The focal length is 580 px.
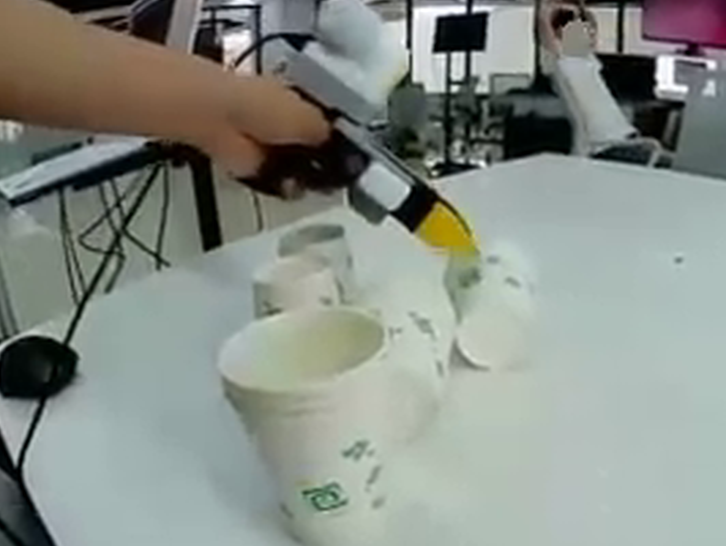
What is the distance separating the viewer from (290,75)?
352 mm

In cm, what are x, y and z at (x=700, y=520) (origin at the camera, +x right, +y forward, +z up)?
(13.6, 19.4, -10.5)

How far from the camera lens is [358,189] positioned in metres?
0.369

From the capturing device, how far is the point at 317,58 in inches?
13.59

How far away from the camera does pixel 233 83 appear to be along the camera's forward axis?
13.22 inches

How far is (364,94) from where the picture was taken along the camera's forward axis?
35.0 centimetres

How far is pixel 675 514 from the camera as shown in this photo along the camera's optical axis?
201 millimetres

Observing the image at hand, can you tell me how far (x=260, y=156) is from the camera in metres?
0.363

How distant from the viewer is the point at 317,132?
0.354 m

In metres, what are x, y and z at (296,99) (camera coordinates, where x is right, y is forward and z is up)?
(-0.045, 0.346, 0.106)

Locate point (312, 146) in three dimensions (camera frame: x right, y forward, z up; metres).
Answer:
(-0.034, 0.363, 0.080)

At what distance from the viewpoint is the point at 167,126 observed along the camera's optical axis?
334 mm
